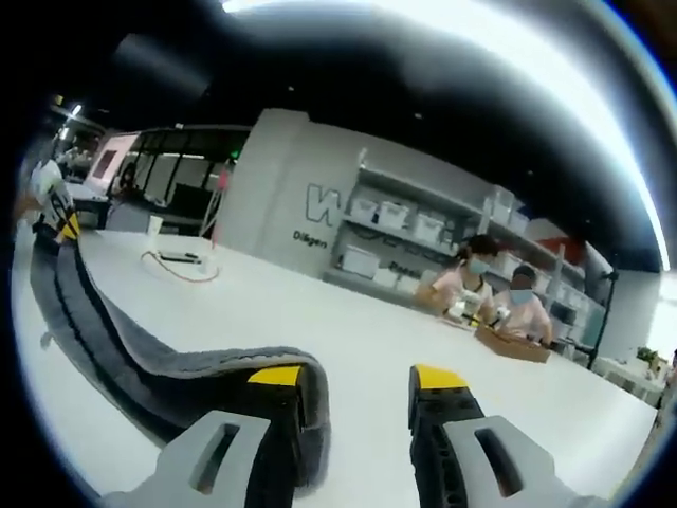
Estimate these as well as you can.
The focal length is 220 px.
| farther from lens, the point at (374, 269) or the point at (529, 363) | point at (374, 269) |
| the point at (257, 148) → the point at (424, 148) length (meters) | 2.26 |
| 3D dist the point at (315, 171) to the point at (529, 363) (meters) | 2.91 |
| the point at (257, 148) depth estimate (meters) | 2.53 |
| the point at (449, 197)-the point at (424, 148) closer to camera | point at (449, 197) |
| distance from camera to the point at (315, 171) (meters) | 2.74 |
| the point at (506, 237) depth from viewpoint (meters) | 2.44 |
